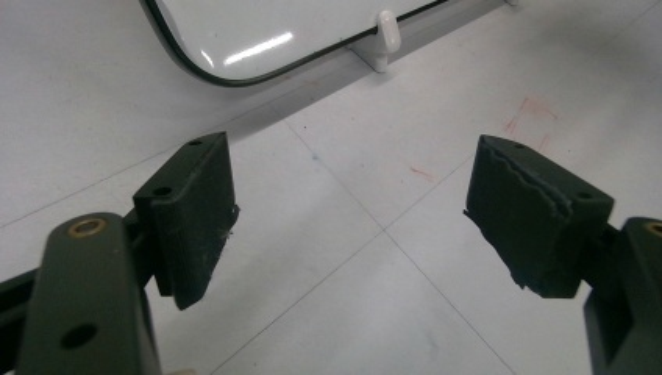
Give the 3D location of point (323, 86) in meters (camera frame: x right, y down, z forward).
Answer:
(-0.004, -0.060, 0.201)

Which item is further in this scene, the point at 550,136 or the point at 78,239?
the point at 550,136

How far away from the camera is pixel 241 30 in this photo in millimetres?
146

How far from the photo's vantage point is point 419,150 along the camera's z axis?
0.19 meters

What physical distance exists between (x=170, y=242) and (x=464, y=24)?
272 mm

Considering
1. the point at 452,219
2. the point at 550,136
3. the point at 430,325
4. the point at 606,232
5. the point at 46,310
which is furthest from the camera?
the point at 550,136

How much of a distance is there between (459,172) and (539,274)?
0.12 metres

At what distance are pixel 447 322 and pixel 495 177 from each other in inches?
3.17

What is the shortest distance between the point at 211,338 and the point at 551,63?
29.7 cm

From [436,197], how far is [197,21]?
137 mm

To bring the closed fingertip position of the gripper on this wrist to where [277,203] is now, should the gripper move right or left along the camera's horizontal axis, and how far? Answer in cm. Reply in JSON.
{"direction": "left", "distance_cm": 3.0}

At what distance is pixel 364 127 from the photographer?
191mm

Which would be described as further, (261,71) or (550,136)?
(550,136)

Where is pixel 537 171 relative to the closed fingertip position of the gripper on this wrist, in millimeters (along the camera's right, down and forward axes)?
(46, 1, -25)

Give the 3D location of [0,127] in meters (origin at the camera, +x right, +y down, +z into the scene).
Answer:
(-0.147, -0.027, 0.150)

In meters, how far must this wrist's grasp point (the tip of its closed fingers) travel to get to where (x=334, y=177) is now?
0.06

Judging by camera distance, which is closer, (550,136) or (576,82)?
(550,136)

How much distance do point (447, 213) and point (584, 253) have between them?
3.89 inches

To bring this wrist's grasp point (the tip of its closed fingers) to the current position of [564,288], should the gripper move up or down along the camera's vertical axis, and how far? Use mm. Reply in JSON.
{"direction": "down", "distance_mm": 28}

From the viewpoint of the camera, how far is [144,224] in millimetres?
75

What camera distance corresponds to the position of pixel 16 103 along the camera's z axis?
0.16 meters

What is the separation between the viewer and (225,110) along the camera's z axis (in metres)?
0.18

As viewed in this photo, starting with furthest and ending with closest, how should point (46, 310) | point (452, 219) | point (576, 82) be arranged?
point (576, 82)
point (452, 219)
point (46, 310)

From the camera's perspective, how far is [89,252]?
65mm

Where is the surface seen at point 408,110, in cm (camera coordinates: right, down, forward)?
(4.7, -4.7, 20.5)

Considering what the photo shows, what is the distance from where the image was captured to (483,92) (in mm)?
227

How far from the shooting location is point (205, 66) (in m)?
0.14
